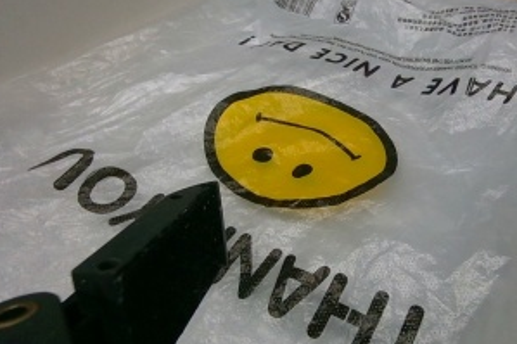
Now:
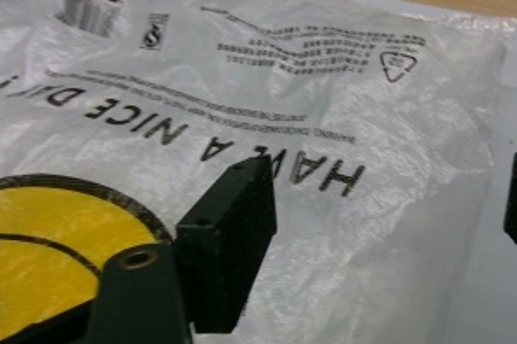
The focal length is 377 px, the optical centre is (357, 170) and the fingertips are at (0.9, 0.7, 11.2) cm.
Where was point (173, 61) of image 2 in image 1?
[362, 29]
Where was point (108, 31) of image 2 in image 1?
[309, 12]
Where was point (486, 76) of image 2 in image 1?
out of view
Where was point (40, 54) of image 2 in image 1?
[266, 24]
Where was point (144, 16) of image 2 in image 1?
[337, 2]
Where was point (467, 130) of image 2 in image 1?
out of view
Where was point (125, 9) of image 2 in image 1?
out of view
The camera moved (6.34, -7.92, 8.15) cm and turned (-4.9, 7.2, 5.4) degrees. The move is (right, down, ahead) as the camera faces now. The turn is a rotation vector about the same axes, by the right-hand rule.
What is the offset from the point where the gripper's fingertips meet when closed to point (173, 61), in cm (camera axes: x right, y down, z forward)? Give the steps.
Same point in image 1: (362, 29)
Lens distortion: small
Corrected for the turn = (362, 29) rotated by (4.9, -7.2, -5.4) degrees = (298, -8)
Parallax in x = 298 − 173 = 125 px
Pixels from centre = 298 − 357 = -59 px
Depth = (focal length × move right − pixels from centre × move ahead) / parallax = (377 × 6.34 − (-59) × 8.15) / 125 = (2390.18 − (-480.85)) / 125 = 2871.03 / 125 = 23.0 cm
Right of the camera = (x − centre x) × depth / focal length = (173 − 357) × 23.0 / 377 = -11.2 cm
Down from the camera = (y − centre y) × depth / focal length = (61 − 170) × 23.0 / 377 = -6.6 cm
Offset = (right, down, depth) − fingertips = (-11.2, -6.6, 23.0) − (0.9, 0.7, 11.2) = (-12.1, -7.3, 11.8) cm
If I closed now, would that point be between the fingertips? no
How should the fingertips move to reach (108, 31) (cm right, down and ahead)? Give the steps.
Same point in image 1: (309, 12)
Lens distortion: small
Corrected for the turn = (309, 12) rotated by (4.9, -7.2, -5.4) degrees = (239, -24)
Parallax in x = 239 − 108 = 131 px
Pixels from centre = 239 − 357 = -118 px
Depth = (focal length × move right − pixels from centre × move ahead) / parallax = (377 × 6.34 − (-118) × 8.15) / 131 = (2390.18 − (-961.7)) / 131 = 3351.88 / 131 = 25.6 cm
Right of the camera ≈ -17.1 cm
Down from the camera ≈ -9.5 cm
Offset = (right, down, depth) − fingertips = (-17.1, -9.5, 25.6) − (0.9, 0.7, 11.2) = (-18.0, -10.2, 14.4) cm
If I closed now, would that point be between the fingertips? no
